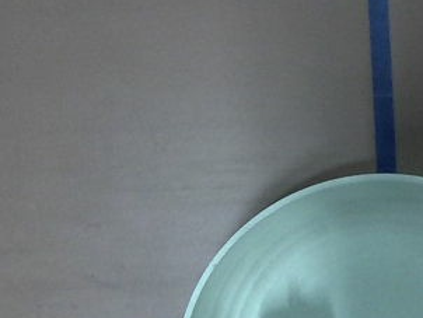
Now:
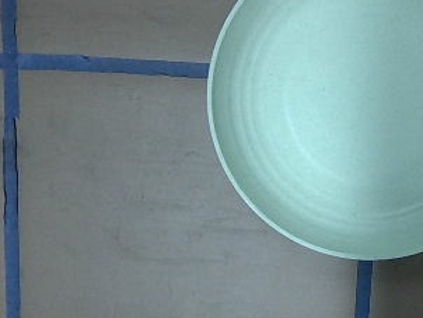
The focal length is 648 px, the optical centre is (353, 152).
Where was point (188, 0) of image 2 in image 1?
[144, 258]
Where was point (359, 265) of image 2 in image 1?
out of view
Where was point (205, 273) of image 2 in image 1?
out of view
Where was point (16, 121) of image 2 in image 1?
out of view
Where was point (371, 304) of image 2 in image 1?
out of view
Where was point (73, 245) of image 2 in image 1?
out of view
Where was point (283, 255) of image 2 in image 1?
out of view
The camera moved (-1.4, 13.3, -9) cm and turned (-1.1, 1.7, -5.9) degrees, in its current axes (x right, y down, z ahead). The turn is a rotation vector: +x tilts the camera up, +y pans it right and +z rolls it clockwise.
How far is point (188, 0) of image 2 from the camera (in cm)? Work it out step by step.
Match in image 1: (144, 258)
Lens distortion: small
With the camera's turn undone = (144, 258) rotated by (1.1, -1.7, 5.9) degrees = (114, 223)
Shift in y = 223 - 0 = 223 px
Pixels from centre = 223 - 152 = 71 px
Depth = (focal length · move down - pixels from centre · move ahead) / shift = (648 · 13.3 - 71 · (-9)) / 223 = (8618.4 - (-639)) / 223 = 9257.4 / 223 = 41.5 cm
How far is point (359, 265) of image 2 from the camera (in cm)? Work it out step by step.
Match in image 1: out of view, so can't triangulate
Depth by eye ≈ 43.6 cm
